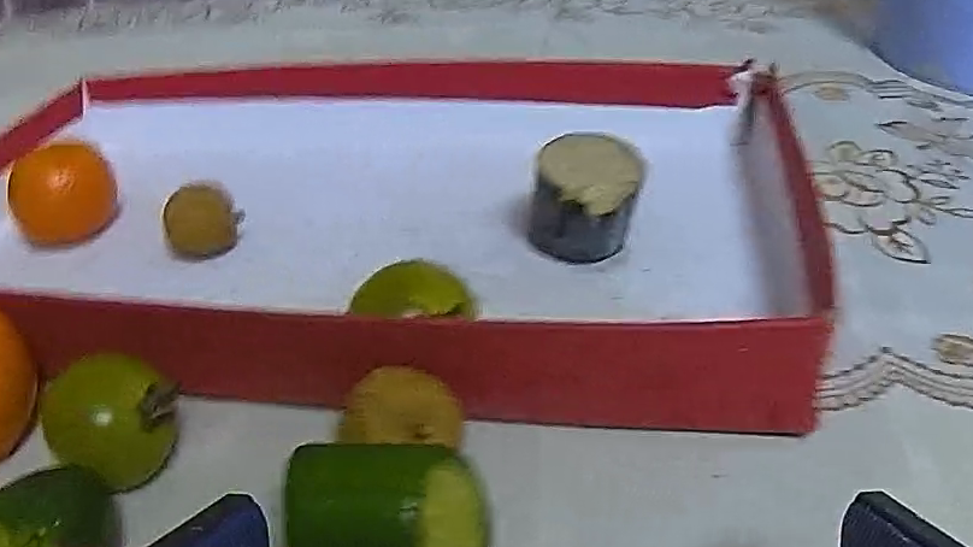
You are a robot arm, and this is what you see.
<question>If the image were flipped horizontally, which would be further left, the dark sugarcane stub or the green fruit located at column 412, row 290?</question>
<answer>The dark sugarcane stub</answer>
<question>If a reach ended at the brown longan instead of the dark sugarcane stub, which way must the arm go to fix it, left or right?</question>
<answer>Right</answer>
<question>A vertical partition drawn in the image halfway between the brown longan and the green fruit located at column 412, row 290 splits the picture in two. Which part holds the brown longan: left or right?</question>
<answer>Left</answer>
